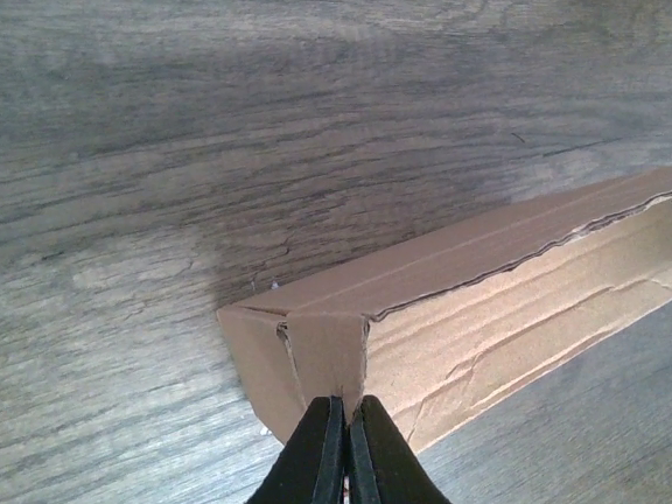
depth from camera for the surface at (65, 29)
Use millimetres. Number only.
190

Estimate depth: the surface at (165, 83). Use millimetres. Number only.
204

Okay, the surface at (609, 9) versus the surface at (25, 337): which one's closer to the camera?
surface at (25, 337)

Depth estimate for the surface at (54, 217), please. Use millimetres. Number only.
185

How far is the surface at (127, 347) from where the picture was taken? Use millimetres. Number only.
193

Does the surface at (386, 93) sit beyond the 500 millimetres mark from the camera?
No.

